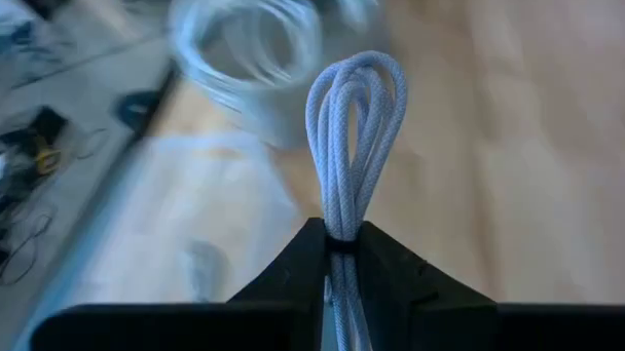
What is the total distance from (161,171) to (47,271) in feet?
6.619

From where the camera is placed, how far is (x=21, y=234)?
85.56 inches

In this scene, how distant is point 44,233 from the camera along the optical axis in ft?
6.773

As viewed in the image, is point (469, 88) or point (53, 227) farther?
point (53, 227)

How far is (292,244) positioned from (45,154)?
3.455 m

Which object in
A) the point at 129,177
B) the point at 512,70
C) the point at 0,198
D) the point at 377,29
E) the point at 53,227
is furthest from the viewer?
the point at 0,198

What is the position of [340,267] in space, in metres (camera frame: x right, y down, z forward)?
(0.008, 0.028, 0.100)

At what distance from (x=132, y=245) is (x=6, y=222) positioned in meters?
2.841

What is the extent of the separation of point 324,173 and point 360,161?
0.039ft

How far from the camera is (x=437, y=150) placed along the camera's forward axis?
26.0 cm

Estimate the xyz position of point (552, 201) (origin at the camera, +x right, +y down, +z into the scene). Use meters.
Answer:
(0.150, 0.016, 0.207)

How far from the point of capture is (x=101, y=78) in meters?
3.173

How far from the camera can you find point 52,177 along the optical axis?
2454 mm

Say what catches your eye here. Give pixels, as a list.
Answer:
- bundled pale braided USB cable (354, 122)

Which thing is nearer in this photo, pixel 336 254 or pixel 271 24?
pixel 336 254

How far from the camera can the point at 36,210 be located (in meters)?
2.265

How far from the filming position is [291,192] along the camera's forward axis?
11.65 inches

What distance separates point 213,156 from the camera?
0.372 meters
